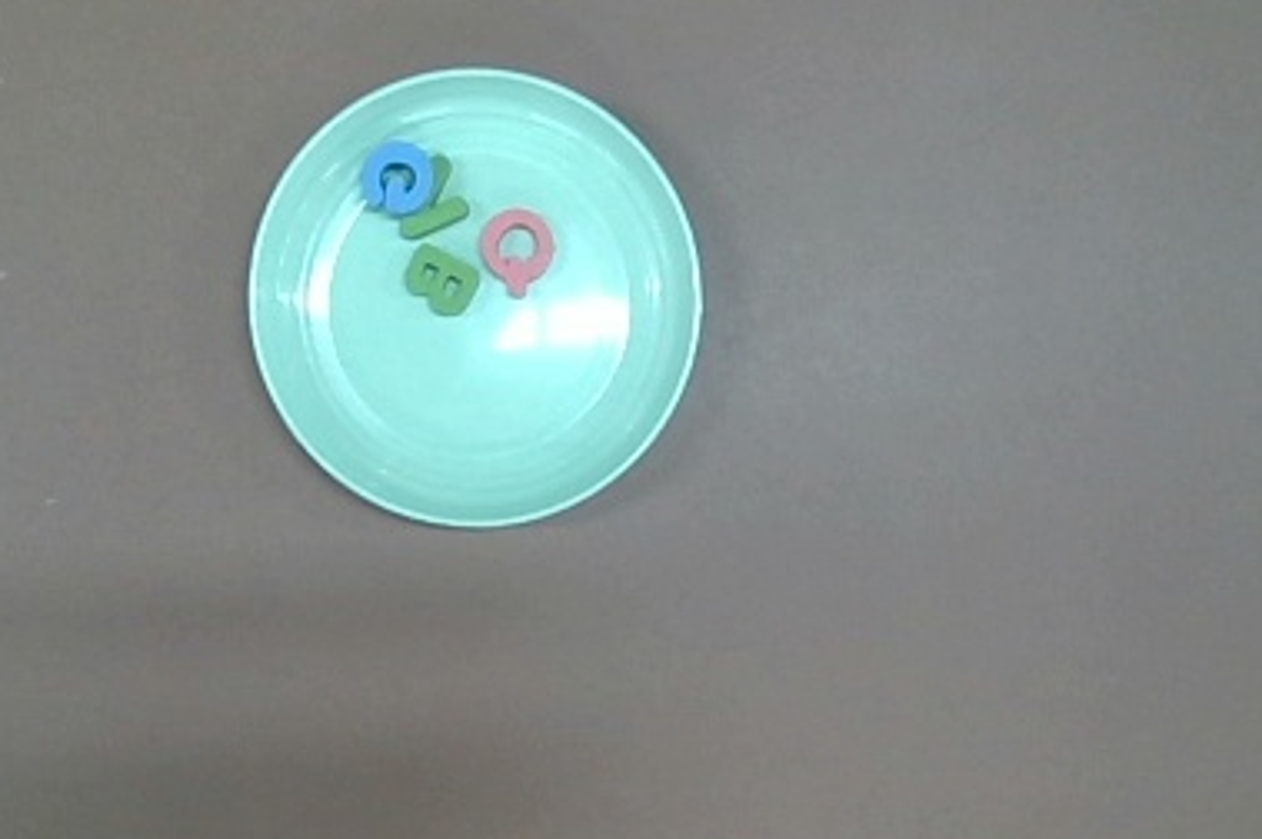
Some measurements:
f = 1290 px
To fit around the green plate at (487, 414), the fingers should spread 19.8 cm.
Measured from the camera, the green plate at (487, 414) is 58.7 cm away.
